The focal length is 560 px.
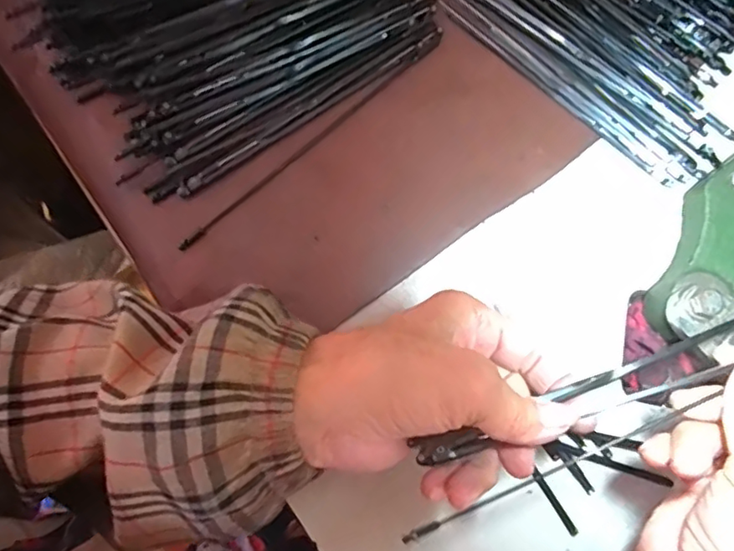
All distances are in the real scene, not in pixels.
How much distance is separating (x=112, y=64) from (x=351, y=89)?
0.140 meters

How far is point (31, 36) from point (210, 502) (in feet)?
0.921

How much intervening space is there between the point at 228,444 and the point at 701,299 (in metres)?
0.234

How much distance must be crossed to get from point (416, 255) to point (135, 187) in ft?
0.548

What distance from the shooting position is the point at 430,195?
1.083 feet

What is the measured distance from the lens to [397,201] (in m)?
0.329

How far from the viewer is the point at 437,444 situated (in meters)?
0.245

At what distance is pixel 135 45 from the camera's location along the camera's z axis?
327mm

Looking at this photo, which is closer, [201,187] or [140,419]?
[140,419]

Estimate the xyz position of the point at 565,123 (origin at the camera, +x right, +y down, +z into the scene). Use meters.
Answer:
(0.121, -0.092, 0.340)

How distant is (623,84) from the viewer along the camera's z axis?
33.9cm

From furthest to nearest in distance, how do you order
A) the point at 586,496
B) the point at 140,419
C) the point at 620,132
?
the point at 620,132
the point at 586,496
the point at 140,419

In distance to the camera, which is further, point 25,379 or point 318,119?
point 318,119

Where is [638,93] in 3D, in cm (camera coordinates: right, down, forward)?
(16.4, -11.0, 33.8)

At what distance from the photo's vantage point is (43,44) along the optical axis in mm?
323

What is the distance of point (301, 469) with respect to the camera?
0.219 metres

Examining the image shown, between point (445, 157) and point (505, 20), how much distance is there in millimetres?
95

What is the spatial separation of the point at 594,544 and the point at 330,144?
265 millimetres

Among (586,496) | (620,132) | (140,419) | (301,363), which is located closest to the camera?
(140,419)

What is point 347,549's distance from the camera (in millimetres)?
290

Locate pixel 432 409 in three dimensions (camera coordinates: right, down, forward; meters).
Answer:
(0.024, 0.048, 0.203)

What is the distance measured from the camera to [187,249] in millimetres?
318

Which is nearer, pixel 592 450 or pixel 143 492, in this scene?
pixel 143 492
